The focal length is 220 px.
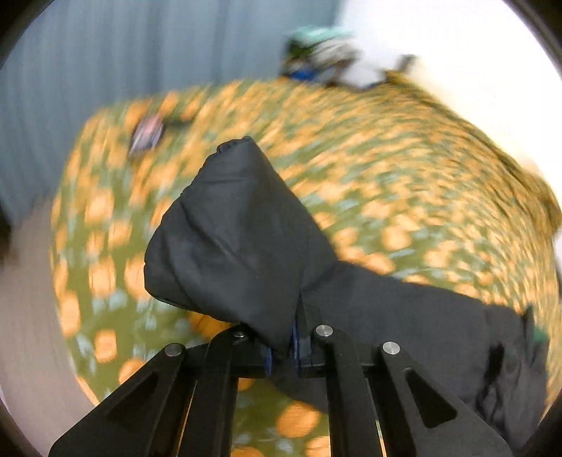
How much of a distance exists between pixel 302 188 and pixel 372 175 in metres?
0.18

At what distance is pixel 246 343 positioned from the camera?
0.07m

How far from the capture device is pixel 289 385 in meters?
0.14

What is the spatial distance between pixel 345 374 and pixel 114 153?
451 millimetres

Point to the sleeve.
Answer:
(238, 239)

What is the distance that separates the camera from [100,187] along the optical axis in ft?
0.77

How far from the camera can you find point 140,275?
0.18 meters

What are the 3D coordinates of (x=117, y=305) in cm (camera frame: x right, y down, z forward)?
(-14.8, 6.6, 14.8)

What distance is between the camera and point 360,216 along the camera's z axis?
1.008 feet

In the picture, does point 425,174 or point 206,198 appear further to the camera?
point 425,174

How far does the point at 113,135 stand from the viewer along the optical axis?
0.32 metres

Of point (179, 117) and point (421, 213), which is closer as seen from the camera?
point (421, 213)

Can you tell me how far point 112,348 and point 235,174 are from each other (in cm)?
17.7

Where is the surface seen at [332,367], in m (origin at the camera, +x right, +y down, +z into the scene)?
(0.018, 0.045, 0.061)

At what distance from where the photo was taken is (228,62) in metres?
1.05

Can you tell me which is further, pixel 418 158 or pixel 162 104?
pixel 418 158

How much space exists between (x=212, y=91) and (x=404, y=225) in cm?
61.3

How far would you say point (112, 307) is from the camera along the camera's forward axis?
14.5 cm
